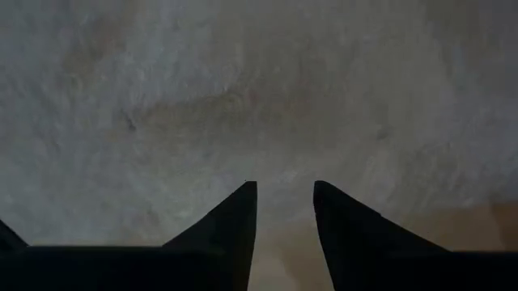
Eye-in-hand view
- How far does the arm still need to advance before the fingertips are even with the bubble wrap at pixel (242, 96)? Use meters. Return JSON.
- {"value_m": 0.034}
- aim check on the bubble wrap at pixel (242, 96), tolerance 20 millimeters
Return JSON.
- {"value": false}
